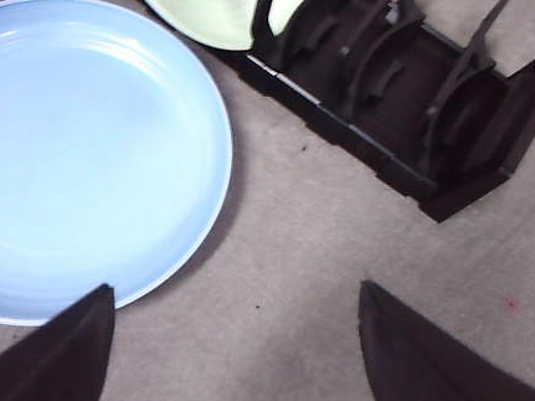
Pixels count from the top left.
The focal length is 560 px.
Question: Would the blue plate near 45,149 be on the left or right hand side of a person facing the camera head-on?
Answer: right

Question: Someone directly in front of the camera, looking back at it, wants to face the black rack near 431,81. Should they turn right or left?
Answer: left

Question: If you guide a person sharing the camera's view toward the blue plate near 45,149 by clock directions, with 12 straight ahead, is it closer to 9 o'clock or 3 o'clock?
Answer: 9 o'clock

